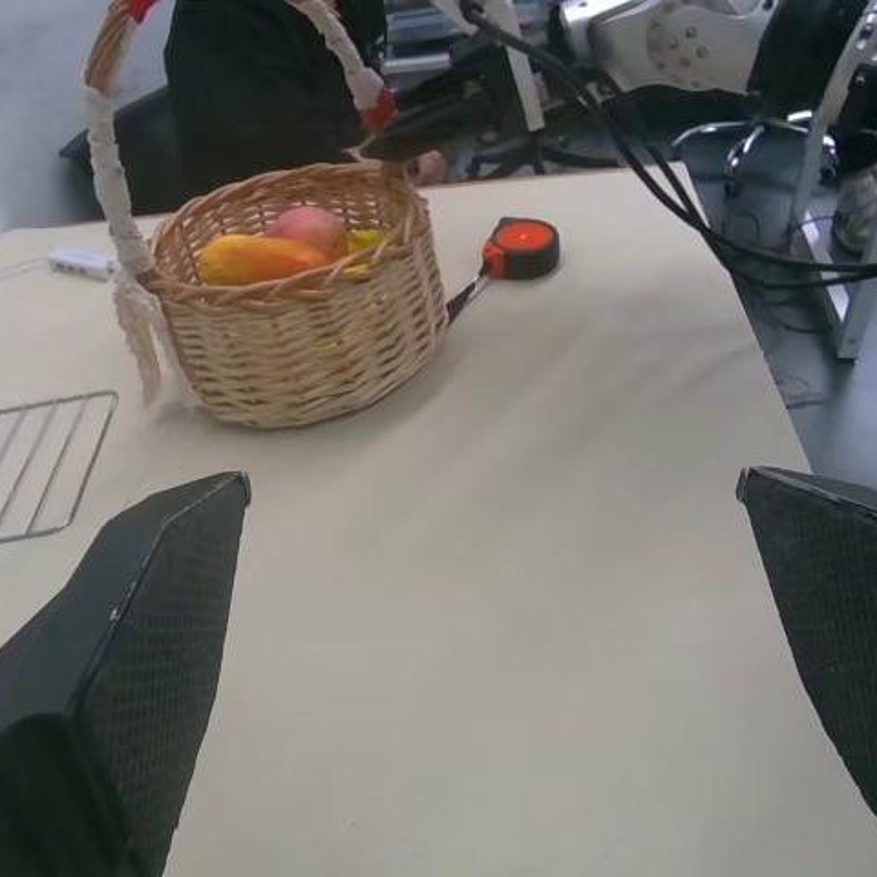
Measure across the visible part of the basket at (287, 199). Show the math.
Physical size ≈ 18.9 cm
Edge pixels: (110, 229), (404, 180)
Size in the image = √((404 - 110)² + (229 - 180)²) = 298 px
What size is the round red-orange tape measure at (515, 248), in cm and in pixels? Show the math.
Physical size ≈ 6.3 cm
Edge pixels: (483, 248), (560, 248)
Size in the image = 560 - 483 = 77 px
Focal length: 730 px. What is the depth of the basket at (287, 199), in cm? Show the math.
Distance = focal length · physical size / size in the image = 730 · 18.9 / 298 = 46.3 cm
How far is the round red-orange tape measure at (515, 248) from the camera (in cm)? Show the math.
Distance = focal length · physical size / size in the image = 730 · 6.3 / 77 = 59.7 cm
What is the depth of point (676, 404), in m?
0.457
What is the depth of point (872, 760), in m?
0.075
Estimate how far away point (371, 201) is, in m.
0.532
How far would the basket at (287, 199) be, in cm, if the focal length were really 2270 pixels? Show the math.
Distance = focal length · physical size / size in the image = 2270 · 18.9 / 298 = 144.0 cm
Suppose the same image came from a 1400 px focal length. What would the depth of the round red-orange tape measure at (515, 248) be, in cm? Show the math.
Distance = focal length · physical size / size in the image = 1400 · 6.3 / 77 = 114.5 cm
